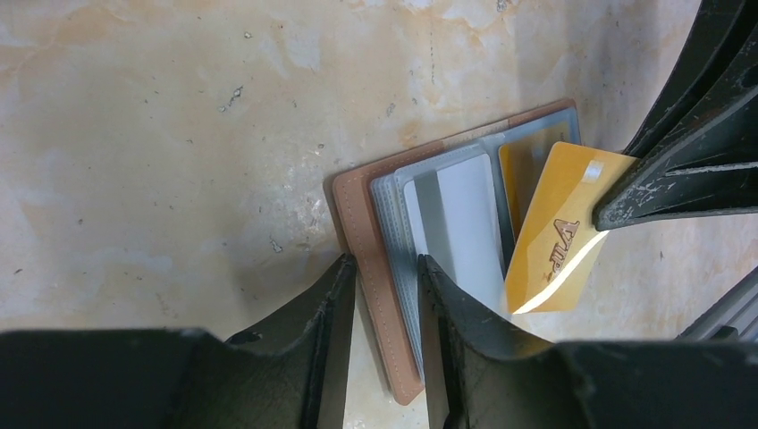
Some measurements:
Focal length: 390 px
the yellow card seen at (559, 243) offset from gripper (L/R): Right 8cm
